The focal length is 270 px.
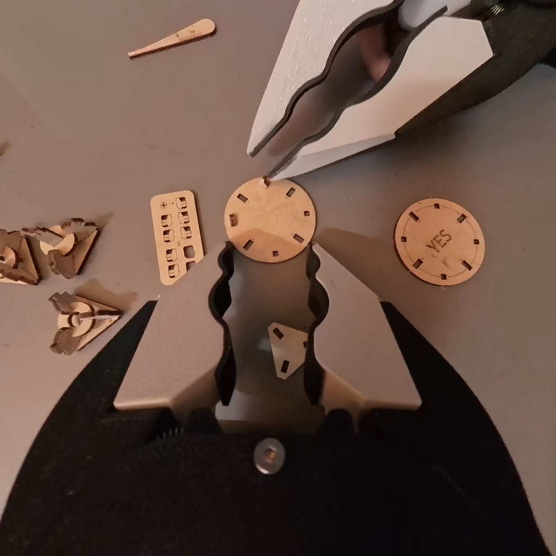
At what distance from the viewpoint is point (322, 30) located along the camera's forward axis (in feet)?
0.338

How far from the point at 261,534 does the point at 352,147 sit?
0.138m

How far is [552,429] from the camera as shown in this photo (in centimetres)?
14.4

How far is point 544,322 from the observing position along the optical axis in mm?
154

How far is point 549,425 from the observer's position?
14.4 cm

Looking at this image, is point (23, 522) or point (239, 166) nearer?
point (23, 522)

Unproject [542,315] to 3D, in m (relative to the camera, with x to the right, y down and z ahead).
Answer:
(0.151, 0.021, 0.154)

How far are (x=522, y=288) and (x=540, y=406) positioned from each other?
0.210 ft

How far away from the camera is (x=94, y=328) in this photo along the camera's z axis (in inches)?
5.41

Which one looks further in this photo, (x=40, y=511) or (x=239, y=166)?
(x=239, y=166)

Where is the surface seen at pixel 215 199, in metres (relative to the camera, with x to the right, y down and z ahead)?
(-0.038, -0.047, 0.156)

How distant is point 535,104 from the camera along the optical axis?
178 millimetres

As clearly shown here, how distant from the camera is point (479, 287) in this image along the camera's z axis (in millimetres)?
156

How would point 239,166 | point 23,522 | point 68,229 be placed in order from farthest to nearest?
point 239,166 > point 68,229 > point 23,522

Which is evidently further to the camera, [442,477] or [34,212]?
[34,212]

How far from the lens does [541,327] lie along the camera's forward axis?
0.503 feet

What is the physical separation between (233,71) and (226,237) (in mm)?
113

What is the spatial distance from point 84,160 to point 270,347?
0.513 feet

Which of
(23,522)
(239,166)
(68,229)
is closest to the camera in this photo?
(23,522)

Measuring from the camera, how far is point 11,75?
0.162 metres

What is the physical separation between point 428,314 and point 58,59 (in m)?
0.277

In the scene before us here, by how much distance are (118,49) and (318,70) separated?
14.9 centimetres

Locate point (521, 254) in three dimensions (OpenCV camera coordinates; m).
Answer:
(0.144, -0.014, 0.160)
